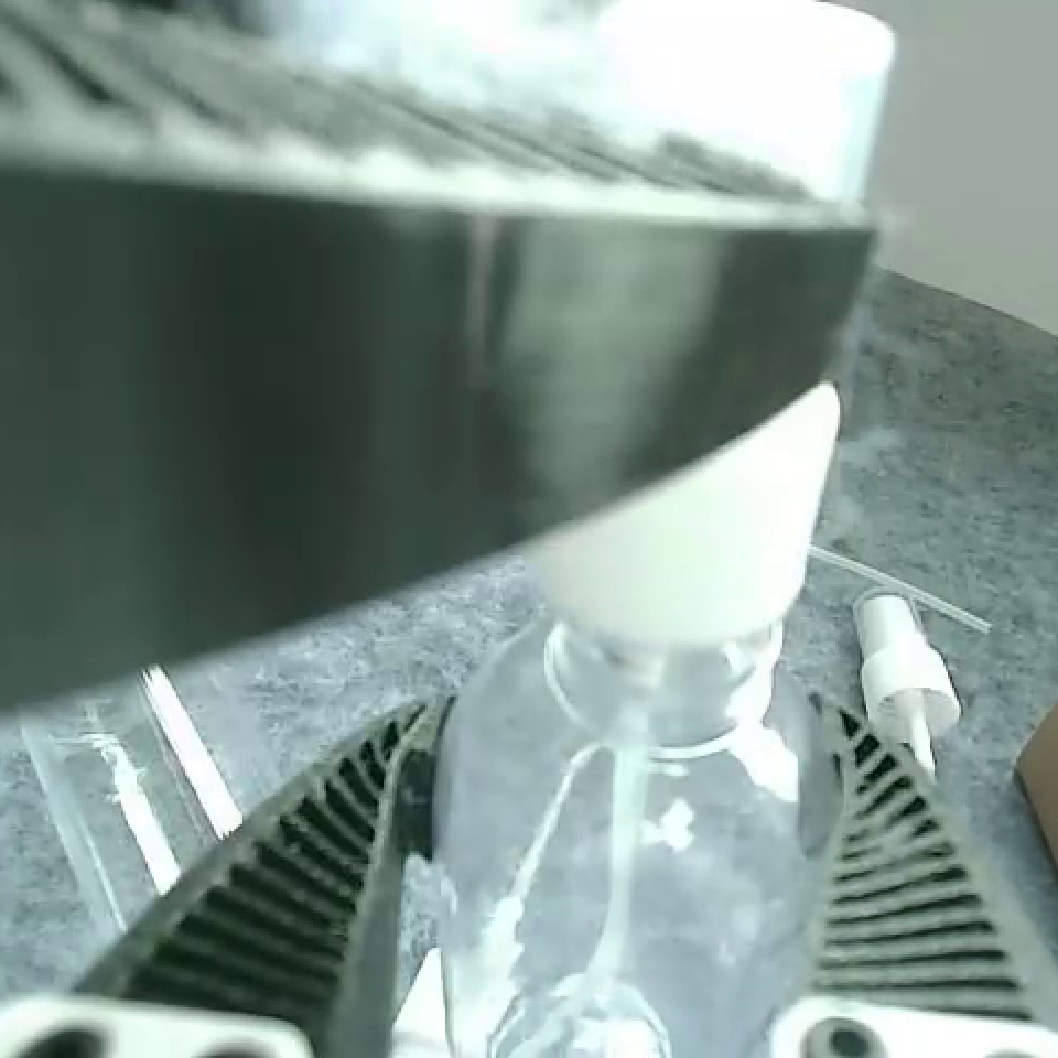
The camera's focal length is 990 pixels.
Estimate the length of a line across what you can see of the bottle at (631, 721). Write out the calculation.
Real size: about 3.9 cm
Opposite edges: (448, 721), (816, 721)
Apparent size = 816 - 448 = 368 px
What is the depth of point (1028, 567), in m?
0.33
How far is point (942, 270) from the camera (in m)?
0.46
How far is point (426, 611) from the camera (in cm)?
28.3
